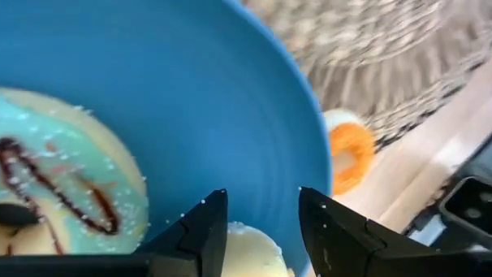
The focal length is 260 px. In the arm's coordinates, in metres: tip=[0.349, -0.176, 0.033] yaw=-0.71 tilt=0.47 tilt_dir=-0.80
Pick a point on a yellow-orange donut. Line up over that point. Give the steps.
Yellow-orange donut: pixel (351, 137)
Spot straight below the gripper: (241, 177)
Gap right in the image ≈ 0.058 m
Gap up in the image ≈ 0.013 m
Image right, in the arm's axes = (cos(yaw), sin(yaw)) = (cos(-0.71), sin(-0.71)) = (0.758, -0.652)
Image up, in the arm's axes = (-sin(yaw), cos(yaw)) = (0.652, 0.758)
Move = gap right * image right + gap up * image up = 0.058 * (0.758, -0.652) + 0.013 * (0.652, 0.758) = (0.052, -0.028) m
Target = tip + move = (0.349, -0.176) + (0.052, -0.028) = (0.401, -0.204) m
Distance to move = sqrt(0.052^2 + (-0.028)^2) = 0.059 m
Lined up before moving (within 0.02 m)? 0.059 >= 0.02, so no
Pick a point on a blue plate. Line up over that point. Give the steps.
Blue plate: pixel (183, 73)
Spot straight below the gripper: (241, 177)
Gap right in the image ≈ -0.022 m
Gap up in the image ≈ 0.047 m
Image right, in the arm's axes = (cos(yaw), sin(yaw)) = (cos(-0.71), sin(-0.71)) = (0.758, -0.652)
Image up, in the arm's axes = (-sin(yaw), cos(yaw)) = (0.652, 0.758)
Move = gap right * image right + gap up * image up = -0.022 * (0.758, -0.652) + 0.047 * (0.652, 0.758) = (0.014, 0.050) m
Target = tip + move = (0.349, -0.176) + (0.014, 0.050) = (0.363, -0.126) m
Distance to move = sqrt(0.014^2 + 0.050^2) = 0.052 m
Lined up before moving (within 0.02 m)? 0.052 >= 0.02, so no
